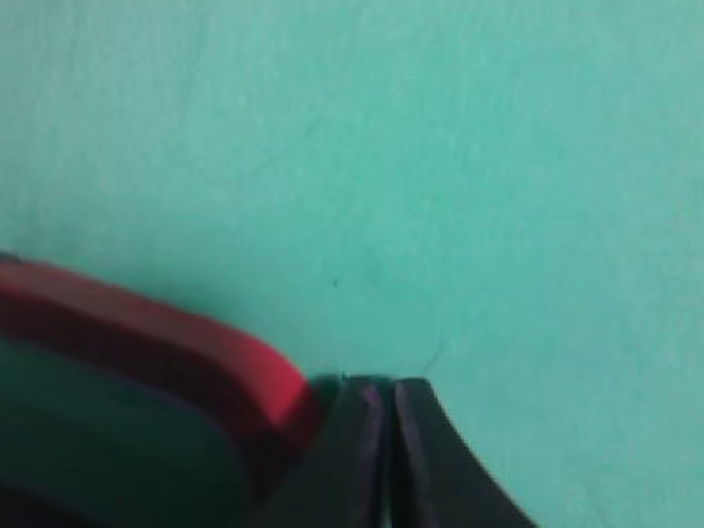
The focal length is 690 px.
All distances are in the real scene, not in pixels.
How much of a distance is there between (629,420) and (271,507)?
69 mm

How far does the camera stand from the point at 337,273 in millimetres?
129

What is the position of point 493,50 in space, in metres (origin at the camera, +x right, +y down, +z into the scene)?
(0.024, -0.036, 0.114)

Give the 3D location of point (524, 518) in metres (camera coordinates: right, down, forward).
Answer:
(0.019, 0.027, 0.077)

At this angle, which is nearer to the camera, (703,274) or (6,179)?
(703,274)

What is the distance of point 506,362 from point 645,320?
0.080ft

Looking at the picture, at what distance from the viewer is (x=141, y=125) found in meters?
0.135

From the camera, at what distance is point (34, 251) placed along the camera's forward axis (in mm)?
147

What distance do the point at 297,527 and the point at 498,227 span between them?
6.4 cm

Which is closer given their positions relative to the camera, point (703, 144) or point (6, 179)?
point (703, 144)

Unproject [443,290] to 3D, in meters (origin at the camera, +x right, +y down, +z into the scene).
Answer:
(0.016, 0.005, 0.124)

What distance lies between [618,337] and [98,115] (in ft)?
0.344

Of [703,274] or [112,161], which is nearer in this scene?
[703,274]

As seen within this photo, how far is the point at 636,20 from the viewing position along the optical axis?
107 mm

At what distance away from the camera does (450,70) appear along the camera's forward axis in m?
0.116

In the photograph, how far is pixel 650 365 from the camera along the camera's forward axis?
0.116 meters

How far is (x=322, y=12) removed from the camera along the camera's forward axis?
12.1 centimetres

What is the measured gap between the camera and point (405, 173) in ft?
0.401

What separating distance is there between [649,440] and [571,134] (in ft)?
0.176

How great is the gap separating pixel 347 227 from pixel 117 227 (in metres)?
0.047

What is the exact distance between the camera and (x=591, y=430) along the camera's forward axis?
121 millimetres
